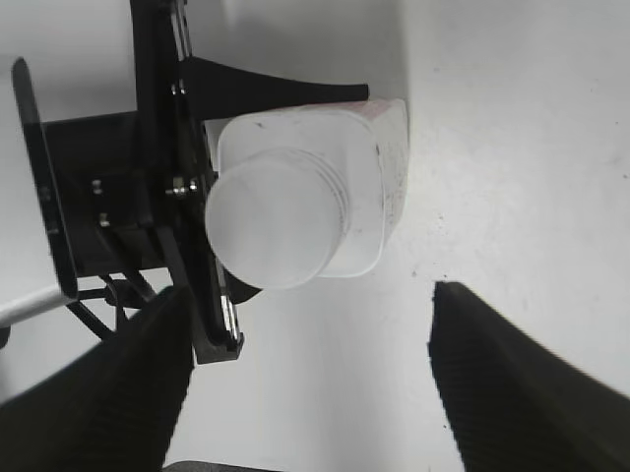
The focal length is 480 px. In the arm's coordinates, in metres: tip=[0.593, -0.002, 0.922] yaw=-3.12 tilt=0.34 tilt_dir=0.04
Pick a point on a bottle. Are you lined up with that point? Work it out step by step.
Bottle: at (369, 188)
Going straight down, the gripper lands at: (358, 236)
Offset right in the picture ≈ 0.002 m
Offset up in the picture ≈ 0.015 m
Picture right, in the arm's axes = (cos(yaw), sin(yaw)) = (cos(-3.12), sin(-3.12)) = (-1.000, -0.022)
Picture up, in the arm's axes = (-sin(yaw), cos(yaw)) = (0.022, -1.000)
Move = offset right * picture right + offset up * picture up = 0.002 * (-1.000, -0.022) + 0.015 * (0.022, -1.000) = (-0.002, -0.015) m
Target = tip + move = (0.593, -0.002) + (-0.002, -0.015) = (0.591, -0.017) m
Length of the move = sqrt((-0.002)^2 + (-0.015)^2) = 0.015 m
Lined up (within 0.02 m)? 0.015 < 0.02, so yes
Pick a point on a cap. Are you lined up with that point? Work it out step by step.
Cap: at (274, 217)
Going straight down, the gripper lands at: (358, 236)
Offset right in the picture ≈ -0.021 m
Offset up in the picture ≈ 0.013 m
Picture right, in the arm's axes = (cos(yaw), sin(yaw)) = (cos(-3.12), sin(-3.12)) = (-1.000, -0.022)
Picture up, in the arm's axes = (-sin(yaw), cos(yaw)) = (0.022, -1.000)
Move = offset right * picture right + offset up * picture up = -0.021 * (-1.000, -0.022) + 0.013 * (0.022, -1.000) = (0.021, -0.013) m
Target = tip + move = (0.593, -0.002) + (0.021, -0.013) = (0.614, -0.015) m
Length of the move = sqrt(0.021^2 + (-0.013)^2) = 0.025 m
Lined up (within 0.02 m)? 0.025 >= 0.02, so no
